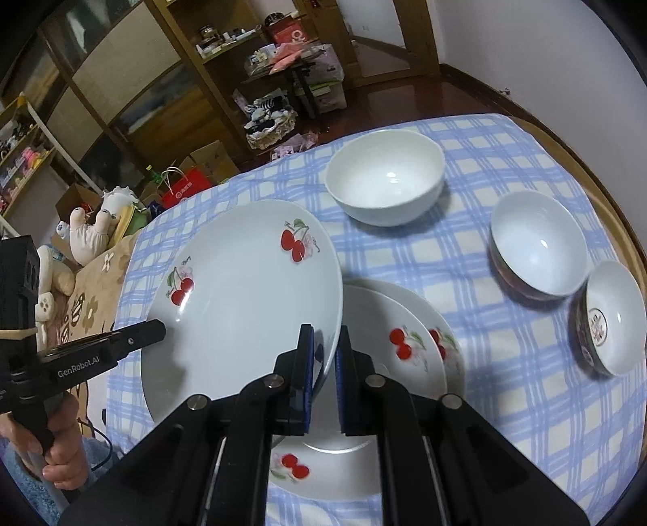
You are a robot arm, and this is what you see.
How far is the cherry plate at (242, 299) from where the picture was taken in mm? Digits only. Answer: 180
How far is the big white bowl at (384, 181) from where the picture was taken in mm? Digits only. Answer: 301
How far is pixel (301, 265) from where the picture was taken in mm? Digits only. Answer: 159
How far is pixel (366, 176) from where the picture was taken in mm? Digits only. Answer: 301
